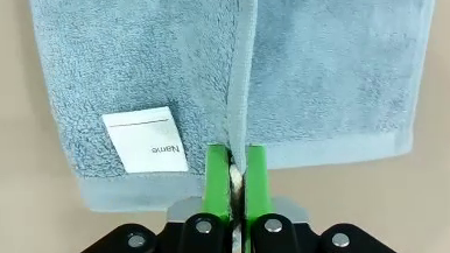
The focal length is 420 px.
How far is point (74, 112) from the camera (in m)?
0.206
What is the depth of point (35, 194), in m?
0.231
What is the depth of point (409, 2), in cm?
22.9
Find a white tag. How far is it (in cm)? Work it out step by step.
Pixel: (146, 140)
Edges: (114, 146), (180, 138)
Apparent span = √((180 - 114)² + (146 - 138)²) = 66 px
Actual span ≈ 3.5 cm
Depth = focal length × actual span / apparent span = 420 × 3.5 / 66 = 22.3 cm
